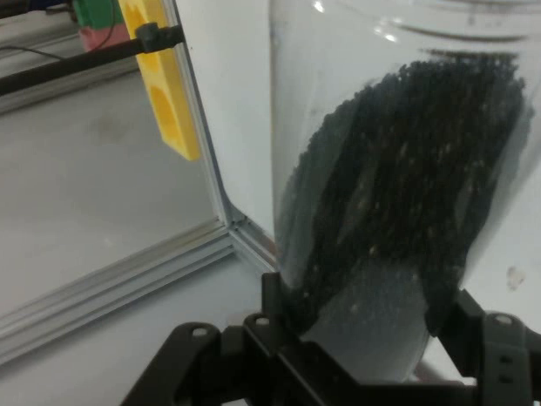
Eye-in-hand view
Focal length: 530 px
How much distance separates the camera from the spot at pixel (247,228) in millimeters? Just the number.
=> 998
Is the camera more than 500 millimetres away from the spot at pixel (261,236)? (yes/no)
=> Yes
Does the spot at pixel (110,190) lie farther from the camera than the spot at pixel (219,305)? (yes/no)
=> Yes
